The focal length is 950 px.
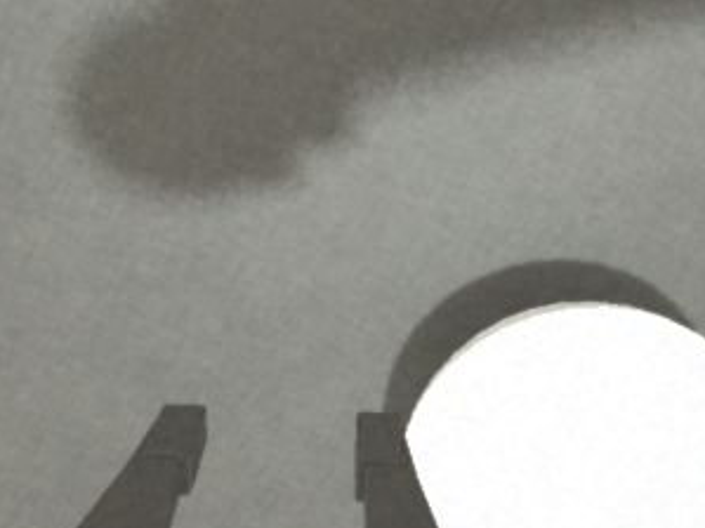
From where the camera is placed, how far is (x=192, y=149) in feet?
1.258

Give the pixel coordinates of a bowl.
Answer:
[588, 463]

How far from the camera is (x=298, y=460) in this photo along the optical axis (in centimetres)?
43.0

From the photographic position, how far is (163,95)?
0.376 metres

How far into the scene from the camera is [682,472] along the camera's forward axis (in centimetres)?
40.7

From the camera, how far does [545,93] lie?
0.376 metres

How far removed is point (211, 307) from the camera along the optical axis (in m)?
0.406

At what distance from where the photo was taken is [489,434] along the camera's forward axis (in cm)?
42.1

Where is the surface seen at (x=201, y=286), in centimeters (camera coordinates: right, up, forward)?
(-6.4, -1.0, 40.3)

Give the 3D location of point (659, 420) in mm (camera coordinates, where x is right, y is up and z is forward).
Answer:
(133, -68, 412)

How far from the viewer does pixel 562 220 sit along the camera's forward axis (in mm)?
393
